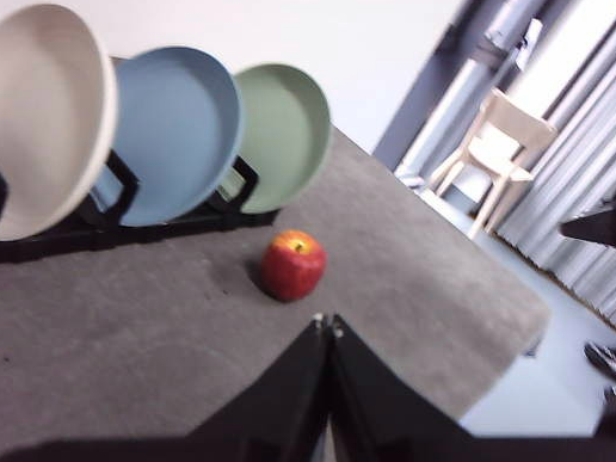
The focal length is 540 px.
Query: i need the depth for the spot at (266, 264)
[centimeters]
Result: 58.8 cm
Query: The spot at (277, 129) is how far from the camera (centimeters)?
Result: 70.2 cm
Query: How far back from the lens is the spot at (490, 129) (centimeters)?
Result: 323.3 cm
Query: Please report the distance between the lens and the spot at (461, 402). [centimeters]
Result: 61.4 cm
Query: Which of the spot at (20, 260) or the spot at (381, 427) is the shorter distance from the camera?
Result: the spot at (381, 427)
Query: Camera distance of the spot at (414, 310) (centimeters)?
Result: 72.6 cm
